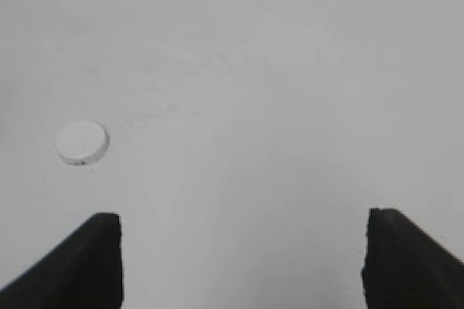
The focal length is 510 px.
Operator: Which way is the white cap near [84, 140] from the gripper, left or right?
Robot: That's left.
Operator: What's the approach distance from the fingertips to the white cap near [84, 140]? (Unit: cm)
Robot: 27.7 centimeters forward.
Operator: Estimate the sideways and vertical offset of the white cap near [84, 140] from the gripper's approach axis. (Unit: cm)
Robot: It's 12.5 centimeters left and 9.4 centimeters down in the gripper's frame.
